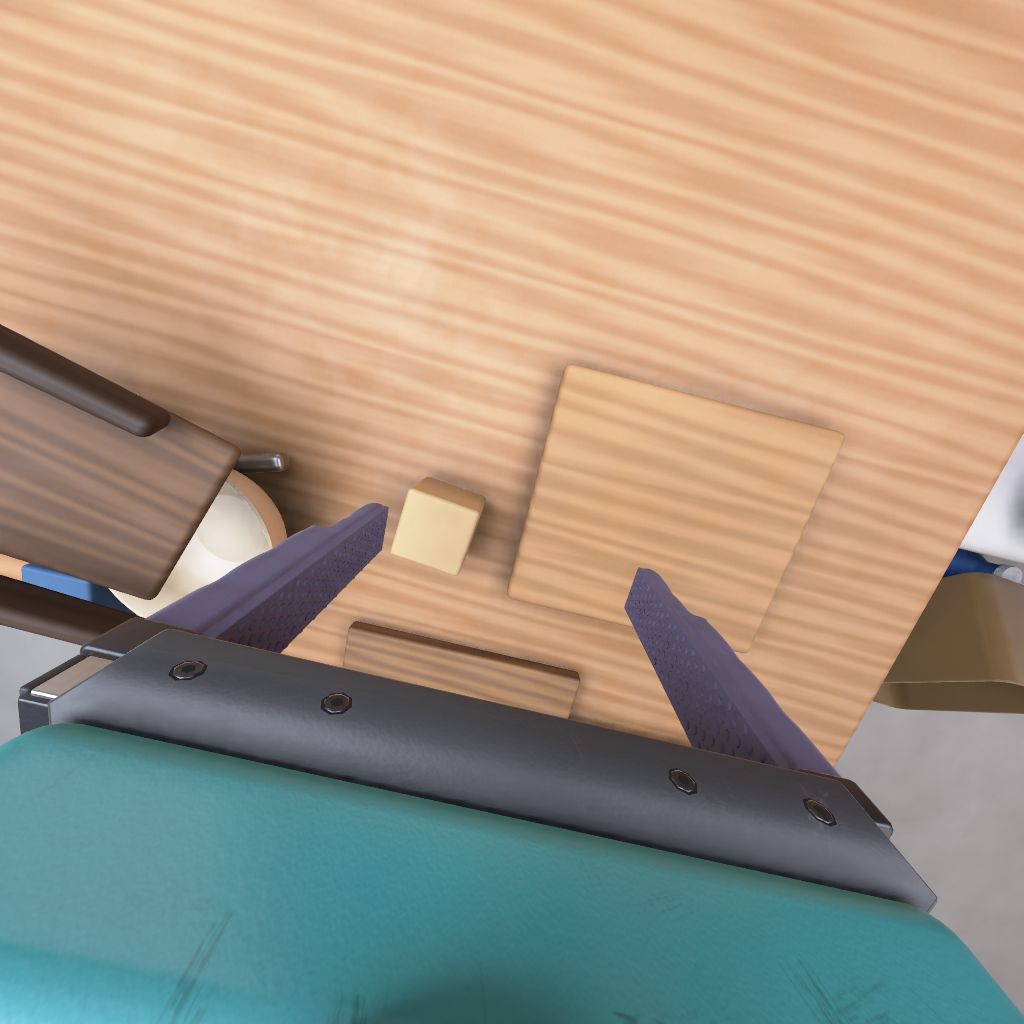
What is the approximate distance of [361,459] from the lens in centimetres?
31.0

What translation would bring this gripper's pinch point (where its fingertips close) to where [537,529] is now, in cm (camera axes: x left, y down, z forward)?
(-2.0, -1.1, 9.2)

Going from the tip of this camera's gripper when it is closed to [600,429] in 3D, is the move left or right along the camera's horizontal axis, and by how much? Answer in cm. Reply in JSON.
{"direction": "right", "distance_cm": 6.3}

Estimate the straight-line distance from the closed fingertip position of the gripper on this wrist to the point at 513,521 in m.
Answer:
0.113

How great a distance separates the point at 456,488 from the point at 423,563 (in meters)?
0.063

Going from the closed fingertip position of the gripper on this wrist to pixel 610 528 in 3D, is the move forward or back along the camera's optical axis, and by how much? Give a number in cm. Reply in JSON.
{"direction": "forward", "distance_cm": 9.0}

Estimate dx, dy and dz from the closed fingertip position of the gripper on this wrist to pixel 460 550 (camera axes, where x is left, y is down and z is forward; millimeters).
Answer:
(34, 2, 67)

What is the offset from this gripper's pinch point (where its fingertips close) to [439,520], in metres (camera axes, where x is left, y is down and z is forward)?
(0.047, -0.018, 0.062)

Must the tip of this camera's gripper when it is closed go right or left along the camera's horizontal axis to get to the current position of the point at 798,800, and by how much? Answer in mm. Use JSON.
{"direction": "right", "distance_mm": 51}

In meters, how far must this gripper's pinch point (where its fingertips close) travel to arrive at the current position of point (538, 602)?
0.120

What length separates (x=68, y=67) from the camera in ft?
0.830

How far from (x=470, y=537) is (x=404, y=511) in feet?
0.154

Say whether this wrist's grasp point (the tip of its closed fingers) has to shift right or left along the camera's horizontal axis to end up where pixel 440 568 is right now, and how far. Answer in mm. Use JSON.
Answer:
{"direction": "left", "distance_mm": 48}

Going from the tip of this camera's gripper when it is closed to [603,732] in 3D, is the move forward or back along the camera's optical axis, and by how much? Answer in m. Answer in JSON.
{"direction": "back", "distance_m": 0.133}

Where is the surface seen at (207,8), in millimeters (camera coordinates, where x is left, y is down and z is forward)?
(183, -303, 243)

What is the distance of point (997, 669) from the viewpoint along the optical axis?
75.5 cm

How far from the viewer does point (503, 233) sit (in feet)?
0.880

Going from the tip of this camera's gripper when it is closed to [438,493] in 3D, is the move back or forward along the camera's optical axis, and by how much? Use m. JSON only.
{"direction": "forward", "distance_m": 0.068}

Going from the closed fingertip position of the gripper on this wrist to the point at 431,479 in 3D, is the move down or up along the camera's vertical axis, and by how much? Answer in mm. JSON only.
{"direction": "up", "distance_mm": 48}

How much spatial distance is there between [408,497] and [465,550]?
52mm
